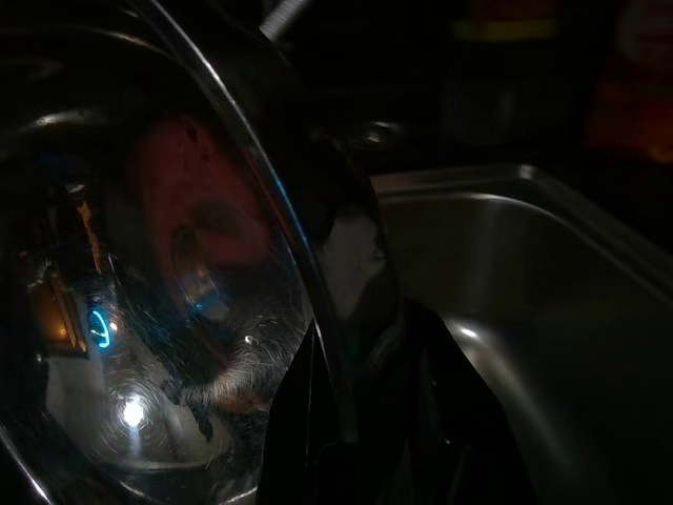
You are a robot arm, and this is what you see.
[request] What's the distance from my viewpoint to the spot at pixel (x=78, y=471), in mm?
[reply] Approx. 156 millimetres.
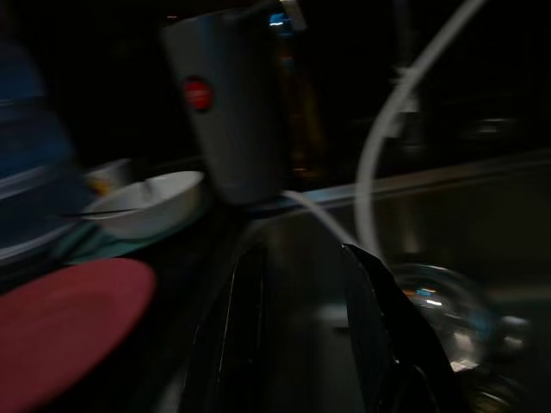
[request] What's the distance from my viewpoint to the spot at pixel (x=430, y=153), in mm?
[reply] Approx. 507 millimetres.
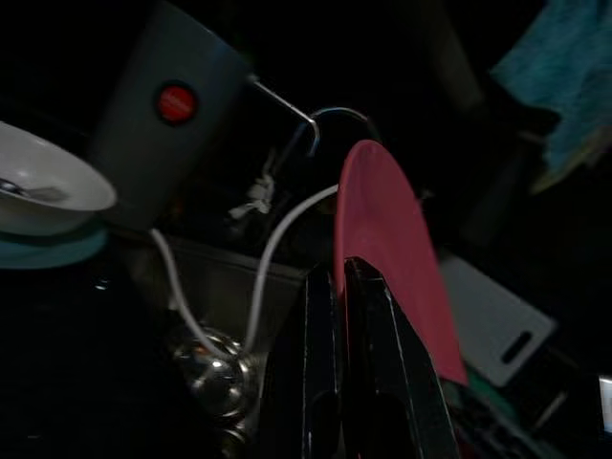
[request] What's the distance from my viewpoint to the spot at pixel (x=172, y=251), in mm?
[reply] Approx. 551 millimetres.
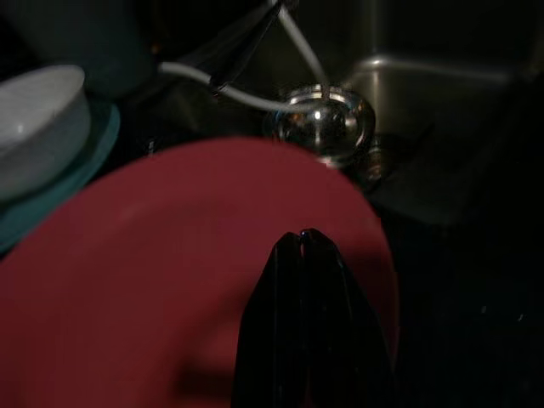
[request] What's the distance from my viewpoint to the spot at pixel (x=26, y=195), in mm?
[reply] Approx. 271 millimetres.
